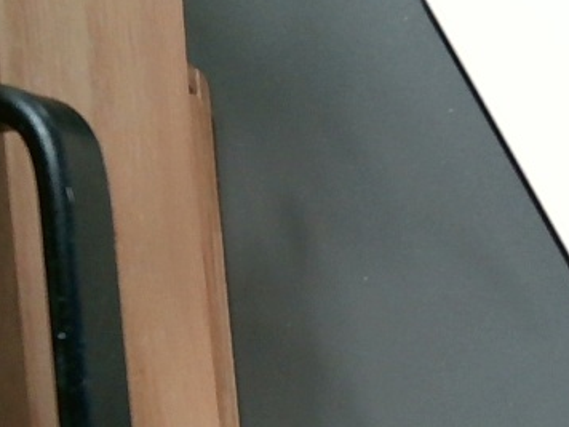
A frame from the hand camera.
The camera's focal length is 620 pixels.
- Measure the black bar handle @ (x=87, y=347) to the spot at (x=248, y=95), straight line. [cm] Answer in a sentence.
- Measured point to point, the black bar handle @ (x=87, y=347) and the spot at (x=248, y=95) are 30.9cm apart.
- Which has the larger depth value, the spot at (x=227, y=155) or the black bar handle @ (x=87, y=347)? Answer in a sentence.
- Comparing the black bar handle @ (x=87, y=347) and the spot at (x=227, y=155), the more distant object is the spot at (x=227, y=155).
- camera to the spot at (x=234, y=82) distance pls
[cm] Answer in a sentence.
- As far as I can tell, the spot at (x=234, y=82) is 41.3cm from the camera.
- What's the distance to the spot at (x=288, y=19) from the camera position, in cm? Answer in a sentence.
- From the lens, the spot at (x=288, y=19) is about 39.9cm away.
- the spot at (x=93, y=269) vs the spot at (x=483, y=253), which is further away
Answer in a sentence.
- Of the pair the spot at (x=93, y=269) and the spot at (x=483, y=253), the one farther out is the spot at (x=483, y=253).
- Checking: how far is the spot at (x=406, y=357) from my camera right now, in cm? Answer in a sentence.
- From the viewpoint of this photo, the spot at (x=406, y=357) is 36.8cm away.
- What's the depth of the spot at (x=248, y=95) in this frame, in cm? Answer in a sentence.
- The range from the camera to the spot at (x=248, y=95) is 40.9cm.
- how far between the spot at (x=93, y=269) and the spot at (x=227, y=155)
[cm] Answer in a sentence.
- In the real scene, the spot at (x=93, y=269) and the spot at (x=227, y=155) are separated by 29.6cm, point to point.
